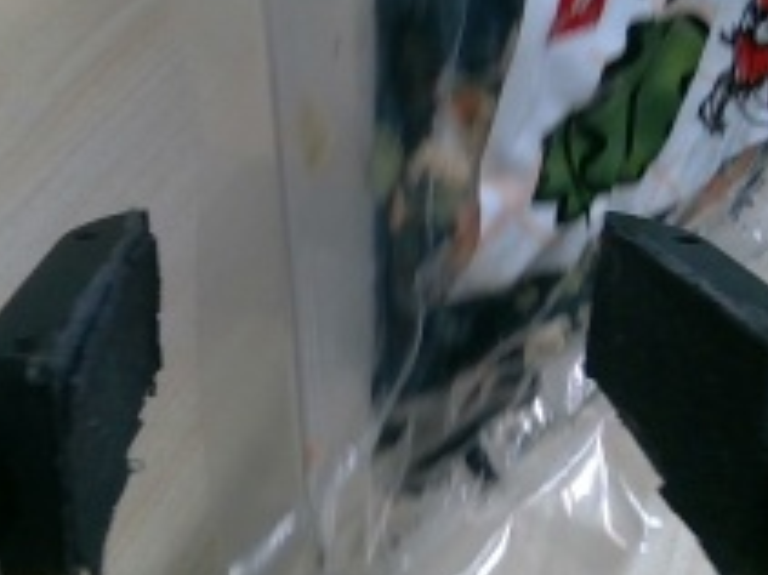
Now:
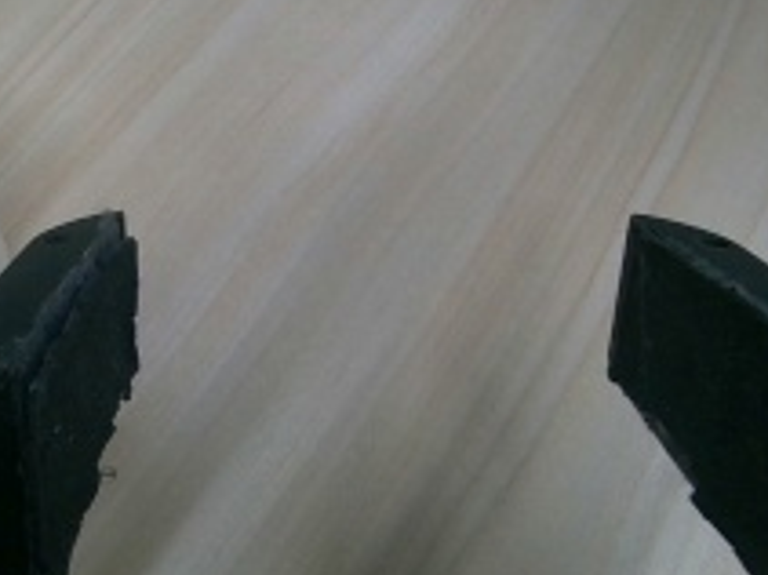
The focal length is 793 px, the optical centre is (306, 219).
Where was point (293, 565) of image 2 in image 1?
out of view
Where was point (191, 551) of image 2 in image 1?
out of view
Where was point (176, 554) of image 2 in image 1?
out of view
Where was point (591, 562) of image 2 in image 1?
out of view
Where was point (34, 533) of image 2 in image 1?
on the gripper
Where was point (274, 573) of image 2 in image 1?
out of view
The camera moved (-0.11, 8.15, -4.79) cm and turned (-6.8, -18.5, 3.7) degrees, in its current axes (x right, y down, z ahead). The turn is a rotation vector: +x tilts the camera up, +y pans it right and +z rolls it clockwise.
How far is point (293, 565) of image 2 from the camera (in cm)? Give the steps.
In image 1: out of view, so can't triangulate
Depth ≈ 13.9 cm
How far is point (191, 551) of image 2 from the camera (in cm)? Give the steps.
In image 1: out of view, so can't triangulate
Depth ≈ 14.2 cm
